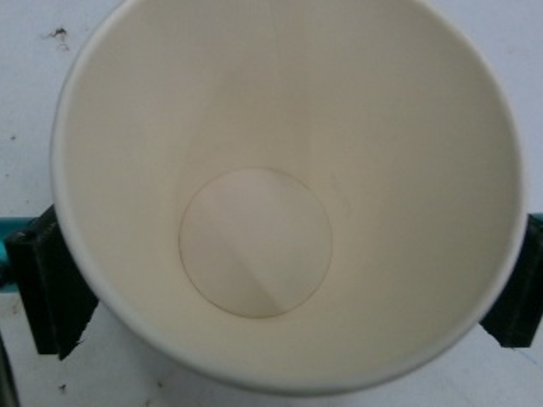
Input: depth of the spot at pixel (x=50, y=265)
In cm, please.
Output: About 6.4 centimetres from the camera.
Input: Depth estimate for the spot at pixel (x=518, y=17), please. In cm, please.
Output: I'd estimate 17.8 centimetres.
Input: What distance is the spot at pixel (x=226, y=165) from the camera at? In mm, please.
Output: Its depth is about 107 millimetres.
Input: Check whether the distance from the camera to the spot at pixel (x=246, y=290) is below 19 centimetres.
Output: yes
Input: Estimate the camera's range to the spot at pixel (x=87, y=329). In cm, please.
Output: That's 11.6 centimetres.
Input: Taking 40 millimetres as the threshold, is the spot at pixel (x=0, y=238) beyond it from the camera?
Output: yes
